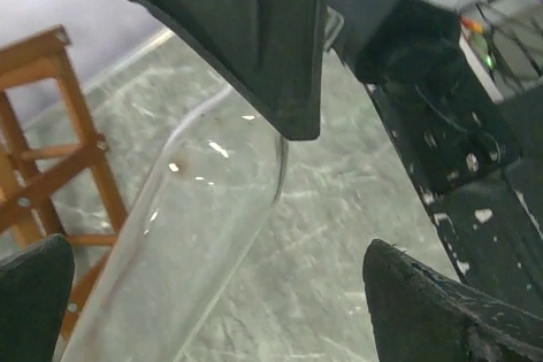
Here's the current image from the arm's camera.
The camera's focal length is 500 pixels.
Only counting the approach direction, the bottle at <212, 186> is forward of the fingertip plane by 48 mm.
